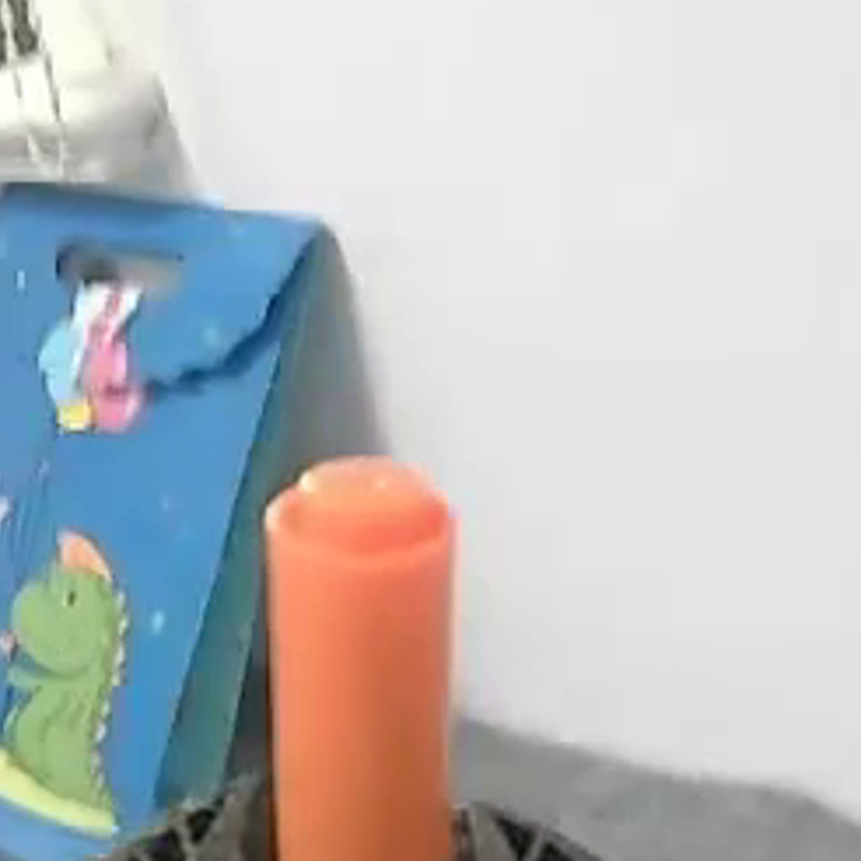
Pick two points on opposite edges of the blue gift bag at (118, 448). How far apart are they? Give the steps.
Actual size ~ 26.8 cm
Endpoints: (7, 852), (186, 205)
Apparent size = sqrt((186 - 7)**2 + (852 - 205)**2) = 671 px
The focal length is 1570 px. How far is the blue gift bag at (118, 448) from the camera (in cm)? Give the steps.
Depth = focal length * actual size / apparent size = 1570 * 26.8 / 671 = 62.7 cm
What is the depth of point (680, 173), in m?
0.495
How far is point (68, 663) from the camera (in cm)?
62.9
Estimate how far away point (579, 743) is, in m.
0.646
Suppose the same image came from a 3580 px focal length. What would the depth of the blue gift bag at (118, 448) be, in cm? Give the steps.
Depth = focal length * actual size / apparent size = 3580 * 26.8 / 671 = 143.0 cm
